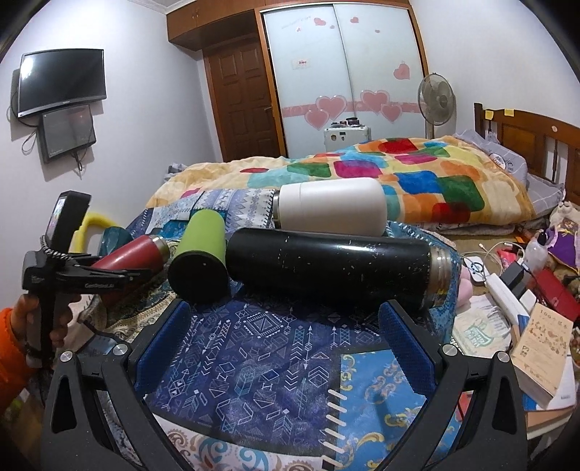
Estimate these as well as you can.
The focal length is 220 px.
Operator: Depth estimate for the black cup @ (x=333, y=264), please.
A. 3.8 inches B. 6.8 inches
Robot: B. 6.8 inches
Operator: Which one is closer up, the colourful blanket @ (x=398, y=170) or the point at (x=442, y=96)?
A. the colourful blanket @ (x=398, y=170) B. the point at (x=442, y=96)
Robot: A. the colourful blanket @ (x=398, y=170)
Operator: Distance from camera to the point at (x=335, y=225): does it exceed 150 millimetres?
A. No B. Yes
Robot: B. Yes
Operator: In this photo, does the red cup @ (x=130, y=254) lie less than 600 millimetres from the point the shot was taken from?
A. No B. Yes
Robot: B. Yes
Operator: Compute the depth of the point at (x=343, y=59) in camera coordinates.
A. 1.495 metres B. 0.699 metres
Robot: A. 1.495 metres
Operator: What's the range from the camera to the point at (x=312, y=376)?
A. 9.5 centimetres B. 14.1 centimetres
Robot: B. 14.1 centimetres
